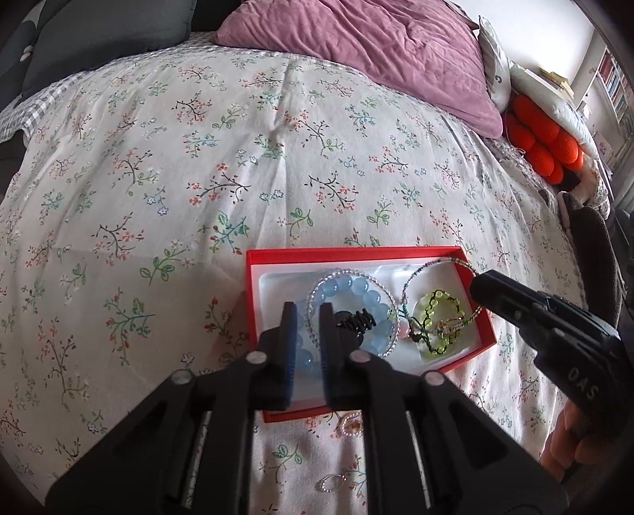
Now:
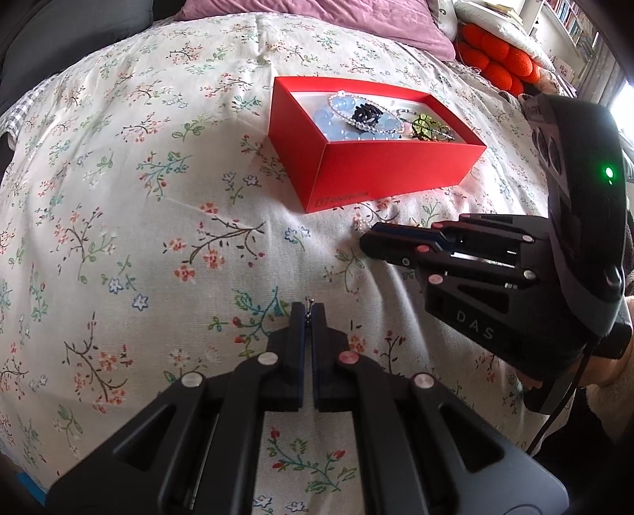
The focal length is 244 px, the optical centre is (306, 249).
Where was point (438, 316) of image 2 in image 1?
moved
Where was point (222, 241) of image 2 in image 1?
hidden
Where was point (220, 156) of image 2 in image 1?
[182, 326]
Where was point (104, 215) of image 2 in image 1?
[78, 352]
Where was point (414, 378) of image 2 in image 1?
on the gripper
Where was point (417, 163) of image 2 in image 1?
hidden
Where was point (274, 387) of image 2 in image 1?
on the gripper
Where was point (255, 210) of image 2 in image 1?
hidden
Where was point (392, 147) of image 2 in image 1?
hidden
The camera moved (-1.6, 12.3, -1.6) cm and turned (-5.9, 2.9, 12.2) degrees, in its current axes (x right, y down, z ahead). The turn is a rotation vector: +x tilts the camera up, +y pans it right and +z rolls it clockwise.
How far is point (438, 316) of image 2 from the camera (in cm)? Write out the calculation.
Same point in image 1: it moved, so can't triangulate
Depth by eye ~ 9.7 cm
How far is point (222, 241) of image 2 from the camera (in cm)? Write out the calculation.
Same point in image 1: hidden, so can't triangulate
Depth by eye ~ 13.3 cm
